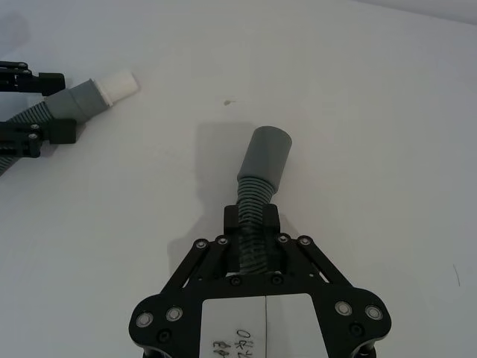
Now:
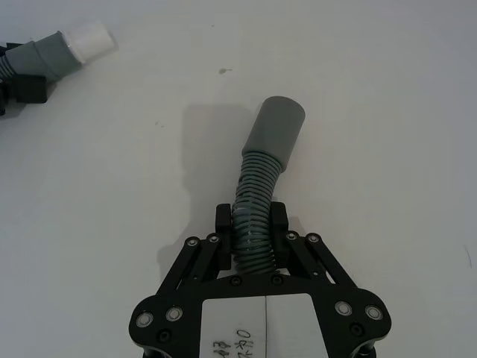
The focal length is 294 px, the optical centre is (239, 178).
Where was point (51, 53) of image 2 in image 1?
[83, 98]
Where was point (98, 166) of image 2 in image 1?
[122, 198]
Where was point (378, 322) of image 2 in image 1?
on the gripper
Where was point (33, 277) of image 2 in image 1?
[65, 299]
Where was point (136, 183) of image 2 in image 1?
[155, 213]
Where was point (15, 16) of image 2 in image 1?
[51, 64]
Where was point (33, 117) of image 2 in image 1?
[65, 154]
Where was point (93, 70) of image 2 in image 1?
[117, 110]
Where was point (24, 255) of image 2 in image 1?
[58, 278]
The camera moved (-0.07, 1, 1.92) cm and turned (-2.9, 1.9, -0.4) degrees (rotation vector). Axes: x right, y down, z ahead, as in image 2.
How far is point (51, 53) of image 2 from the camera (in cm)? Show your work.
Match in image 1: (83, 98)
Lens distortion: small
With the camera's turn undone = (83, 98) rotated by (2.9, -1.9, 0.4) degrees = (68, 79)
Disparity in y = 79 - 53 = 26 px
Pixels from centre = 79 - 178 = -99 px
Depth = (focal length × move down - pixels from centre × move ahead) / disparity = (294 × 1 - (-99) × 1.92) / 26 = (294 - (-190.08)) / 26 = 484.08 / 26 = 18.6 cm
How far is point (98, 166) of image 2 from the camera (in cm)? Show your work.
Match in image 1: (122, 198)
Lens distortion: small
With the camera's turn undone = (122, 198) rotated by (2.9, -1.9, 0.4) degrees = (111, 182)
Disparity in y = 182 - 166 = 16 px
Pixels from centre = 182 - 178 = 4 px
Depth = (focal length × move down - pixels from centre × move ahead) / disparity = (294 × 1 - 4 × 1.92) / 16 = (294 - 7.68) / 16 = 286.32 / 16 = 17.9 cm
